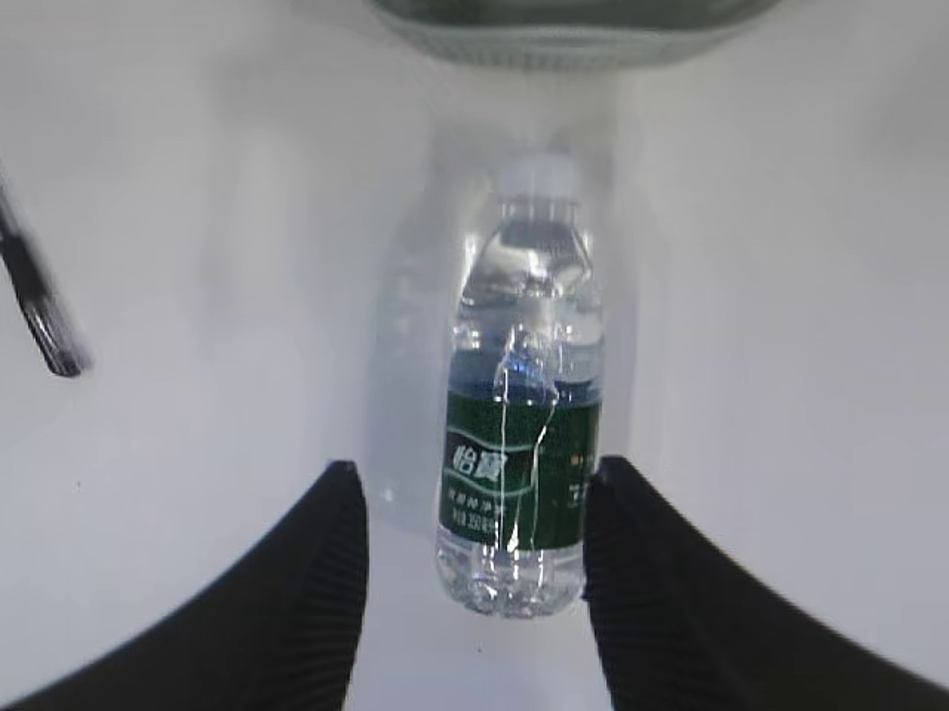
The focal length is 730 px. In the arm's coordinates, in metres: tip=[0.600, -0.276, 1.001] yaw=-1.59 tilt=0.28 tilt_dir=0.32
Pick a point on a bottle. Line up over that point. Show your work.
Bottle: at (525, 374)
Going straight down, the gripper lands at: (500, 333)
Gap right in the image ≈ 0.009 m
Gap up in the image ≈ -0.014 m
Image right, in the arm's axes = (cos(yaw), sin(yaw)) = (cos(-1.59), sin(-1.59)) = (-0.019, -1.000)
Image up, in the arm's axes = (-sin(yaw), cos(yaw)) = (1.000, -0.019)
Move = gap right * image right + gap up * image up = 0.009 * (-0.019, -1.000) + (-0.014) * (1.000, -0.019) = (-0.014, -0.009) m
Target = tip + move = (0.600, -0.276) + (-0.014, -0.009) = (0.586, -0.285) m
Distance to move = sqrt((-0.014)^2 + (-0.009)^2) = 0.017 m
Lined up already (within 0.02 m)? 0.017 < 0.02, so yes
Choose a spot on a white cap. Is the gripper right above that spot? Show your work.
White cap: at (541, 174)
Going straight down, the gripper lands at: (500, 333)
Gap right in the image ≈ 0.015 m
Gap up in the image ≈ 0.057 m
Image right, in the arm's axes = (cos(yaw), sin(yaw)) = (cos(-1.59), sin(-1.59)) = (-0.019, -1.000)
Image up, in the arm's axes = (-sin(yaw), cos(yaw)) = (1.000, -0.019)
Move = gap right * image right + gap up * image up = 0.015 * (-0.019, -1.000) + 0.057 * (1.000, -0.019) = (0.057, -0.016) m
Target = tip + move = (0.600, -0.276) + (0.057, -0.016) = (0.657, -0.292) m
Distance to move = sqrt(0.057^2 + (-0.016)^2) = 0.059 m
Lined up (within 0.02 m)? 0.059 >= 0.02, so no
